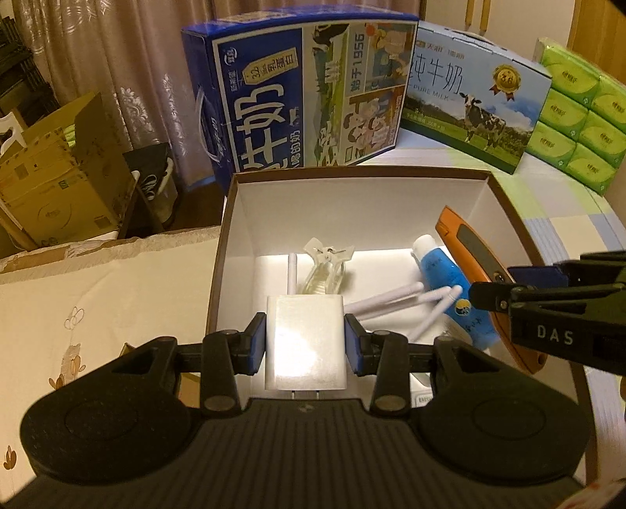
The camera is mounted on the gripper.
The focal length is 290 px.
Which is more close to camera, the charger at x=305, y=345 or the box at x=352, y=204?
the charger
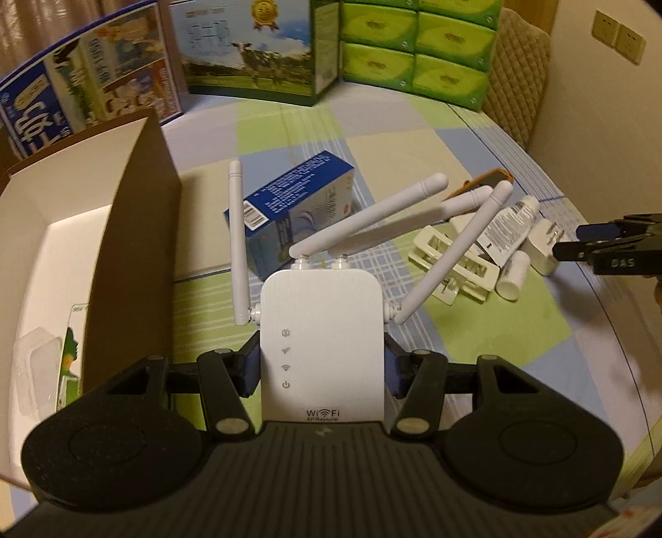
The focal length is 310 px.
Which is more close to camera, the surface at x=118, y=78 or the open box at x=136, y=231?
the open box at x=136, y=231
